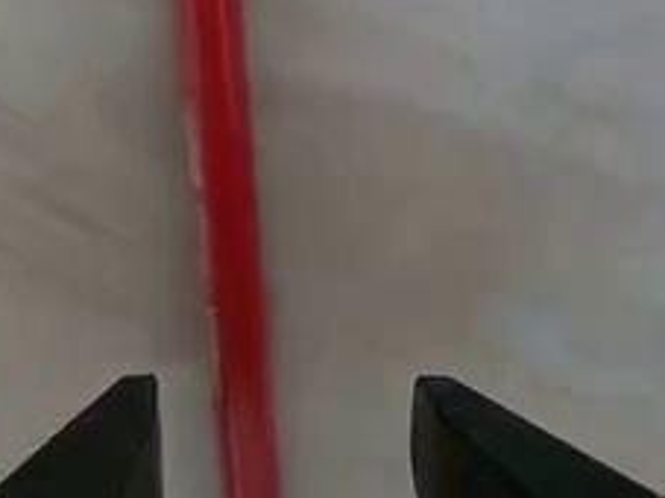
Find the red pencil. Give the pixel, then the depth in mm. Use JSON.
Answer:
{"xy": [221, 265], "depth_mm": 114}

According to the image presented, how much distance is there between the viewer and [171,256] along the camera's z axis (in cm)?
11.5

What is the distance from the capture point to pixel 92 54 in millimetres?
106

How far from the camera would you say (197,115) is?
108mm

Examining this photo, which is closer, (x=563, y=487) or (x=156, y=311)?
(x=563, y=487)

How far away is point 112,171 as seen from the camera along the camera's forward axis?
110 mm

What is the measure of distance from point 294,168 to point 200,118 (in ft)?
0.042

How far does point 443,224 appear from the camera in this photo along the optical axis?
0.119m

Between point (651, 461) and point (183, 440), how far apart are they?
0.206 feet

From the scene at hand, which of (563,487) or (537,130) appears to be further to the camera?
(537,130)

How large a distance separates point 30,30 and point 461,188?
0.054 meters

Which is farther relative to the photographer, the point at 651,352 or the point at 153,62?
the point at 651,352

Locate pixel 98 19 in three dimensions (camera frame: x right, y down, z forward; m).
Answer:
(-0.027, -0.026, 0.105)

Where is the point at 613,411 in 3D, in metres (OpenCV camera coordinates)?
(0.036, 0.021, 0.130)

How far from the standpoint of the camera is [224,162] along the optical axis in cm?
11.0

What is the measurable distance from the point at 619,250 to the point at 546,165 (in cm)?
1.5

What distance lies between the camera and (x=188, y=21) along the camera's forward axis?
105mm

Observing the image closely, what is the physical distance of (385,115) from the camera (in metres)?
0.113
